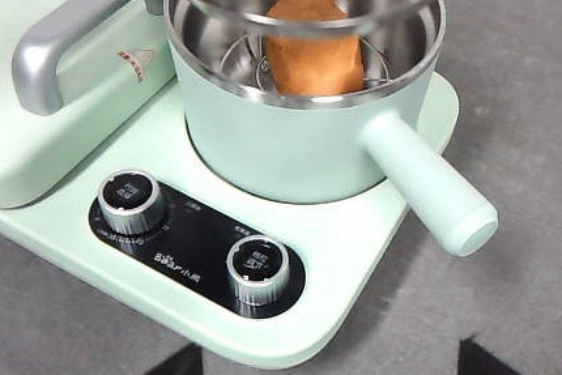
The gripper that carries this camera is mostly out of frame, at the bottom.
From the fingertips, the distance to the orange-brown potato comes to 22.6 cm.
Ignoring sideways offset, the steamer handle seen at 451,208 is ahead of the fingertips along the gripper's pointing direction by 16.2 cm.
Lining my fingers up with the steamer handle seen at 451,208 takes a sideways move of 5.8 cm right.
